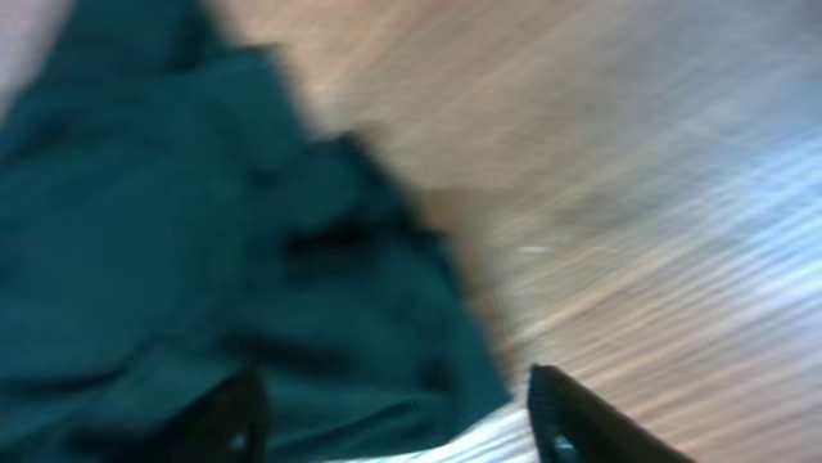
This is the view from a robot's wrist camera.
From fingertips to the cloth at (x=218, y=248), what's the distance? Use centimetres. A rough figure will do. 12 cm
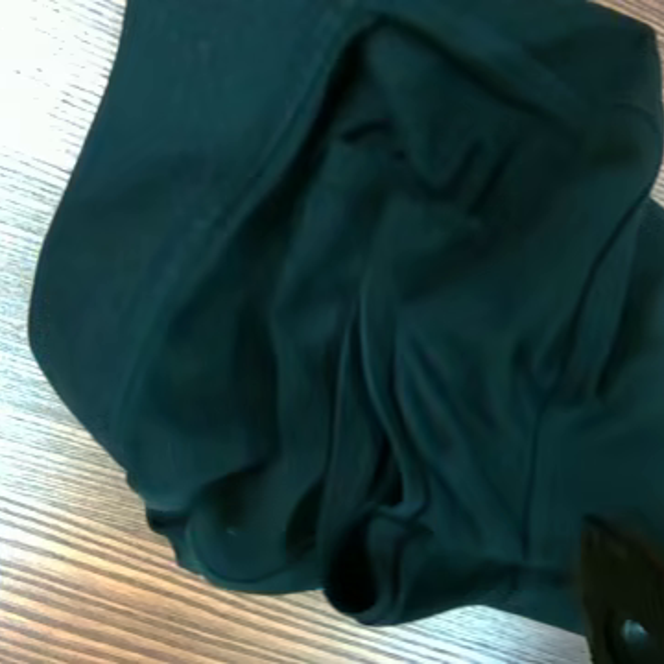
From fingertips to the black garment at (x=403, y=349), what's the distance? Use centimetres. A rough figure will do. 12 cm
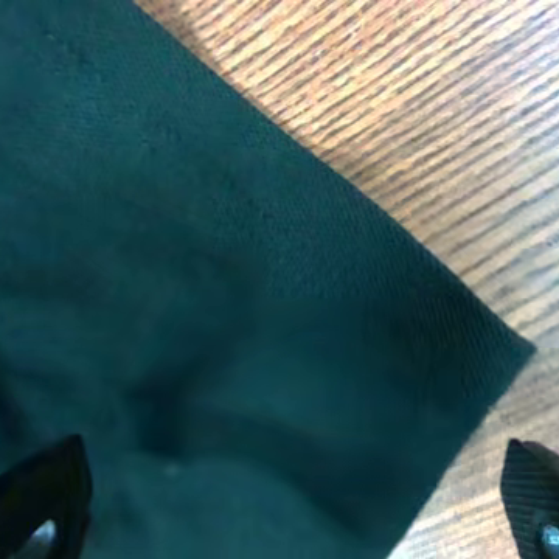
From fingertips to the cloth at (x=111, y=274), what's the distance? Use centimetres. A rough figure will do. 6 cm
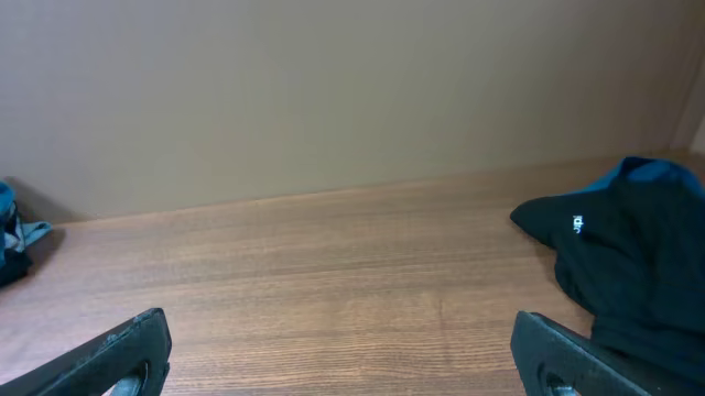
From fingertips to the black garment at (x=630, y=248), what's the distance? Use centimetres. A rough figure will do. 37 cm
